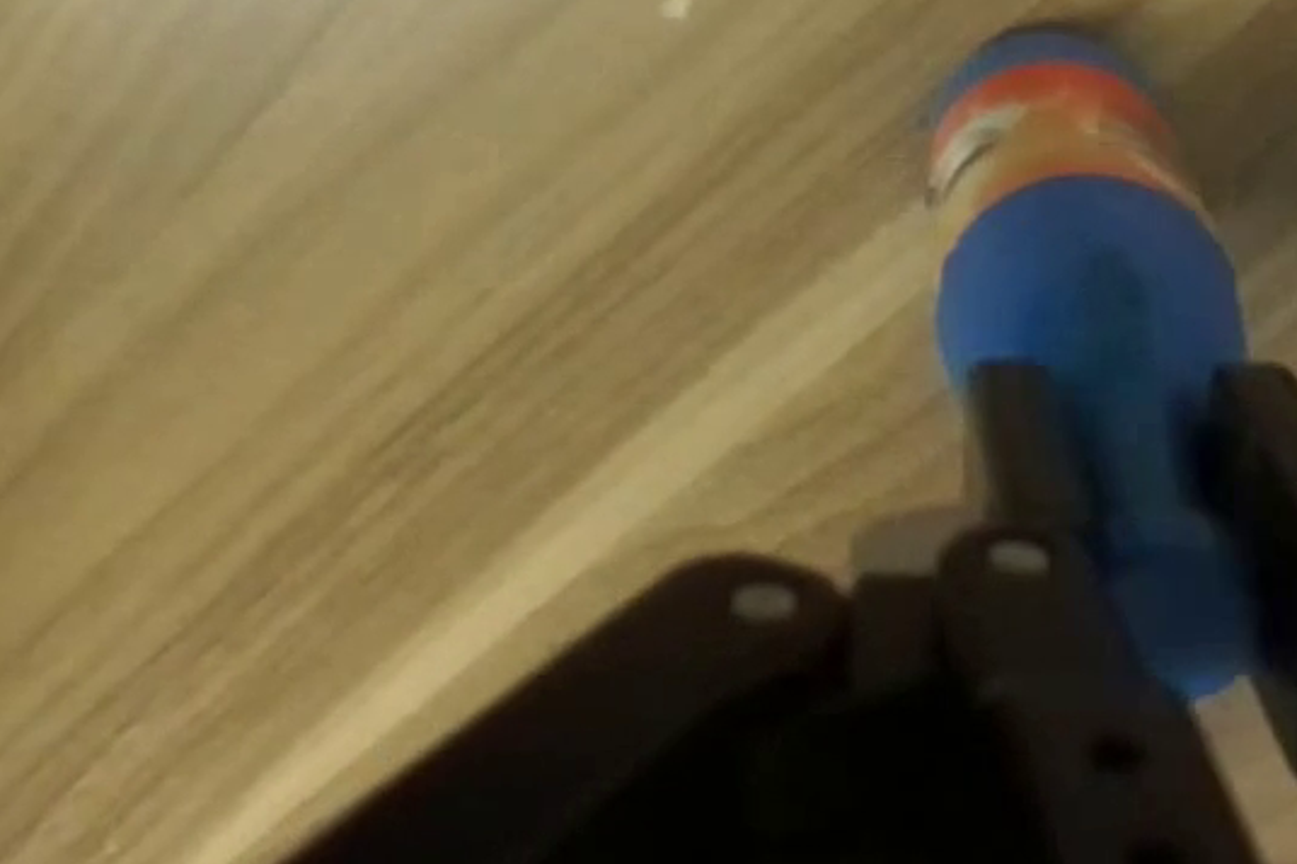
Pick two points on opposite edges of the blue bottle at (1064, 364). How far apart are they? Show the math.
Actual span ~ 3.1 cm
Opposite edges: (946, 372), (1248, 353)
Span in pixels = sqrt((1248 - 946)**2 + (372 - 353)**2) = 303 px
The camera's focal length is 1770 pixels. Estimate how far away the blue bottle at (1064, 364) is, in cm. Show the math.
Distance = focal length * actual span / span in pixels = 1770 * 3.1 / 303 = 18.1 cm
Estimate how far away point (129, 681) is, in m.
0.31
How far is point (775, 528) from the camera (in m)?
0.28
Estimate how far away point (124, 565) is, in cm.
30.1
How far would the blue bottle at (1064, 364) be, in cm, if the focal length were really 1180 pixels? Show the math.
Distance = focal length * actual span / span in pixels = 1180 * 3.1 / 303 = 12.1 cm
